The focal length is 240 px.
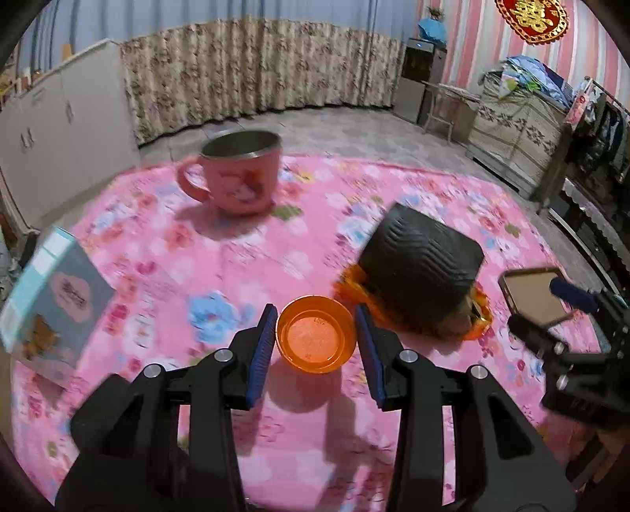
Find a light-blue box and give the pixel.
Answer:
(51,299)

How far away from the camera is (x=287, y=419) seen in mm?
118

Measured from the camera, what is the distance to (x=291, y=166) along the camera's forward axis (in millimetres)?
308

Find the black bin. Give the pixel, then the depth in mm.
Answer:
[421,268], 137 mm

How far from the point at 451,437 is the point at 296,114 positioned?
2392 millimetres

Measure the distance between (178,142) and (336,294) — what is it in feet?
6.28

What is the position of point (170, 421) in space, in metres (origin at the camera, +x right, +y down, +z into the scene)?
(-0.044, 0.051, 0.050)

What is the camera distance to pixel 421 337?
0.524 ft

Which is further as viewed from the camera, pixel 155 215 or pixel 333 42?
pixel 333 42

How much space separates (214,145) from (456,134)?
2.70 metres

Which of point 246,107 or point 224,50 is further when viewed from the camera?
point 246,107

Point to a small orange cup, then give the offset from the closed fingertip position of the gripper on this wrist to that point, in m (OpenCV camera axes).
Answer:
[315,335], offset (0.001, 0.007, -0.016)

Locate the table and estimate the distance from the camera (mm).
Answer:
[244, 252], 205 mm

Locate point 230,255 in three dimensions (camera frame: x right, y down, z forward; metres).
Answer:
(-0.072, 0.004, 0.201)

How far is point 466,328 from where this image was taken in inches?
5.58

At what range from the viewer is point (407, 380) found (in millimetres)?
65

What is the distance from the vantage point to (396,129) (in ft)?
6.57

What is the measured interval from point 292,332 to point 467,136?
9.008 ft

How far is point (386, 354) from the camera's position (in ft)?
0.25

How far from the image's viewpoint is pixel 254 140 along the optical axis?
22.8cm

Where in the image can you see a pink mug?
(236, 173)
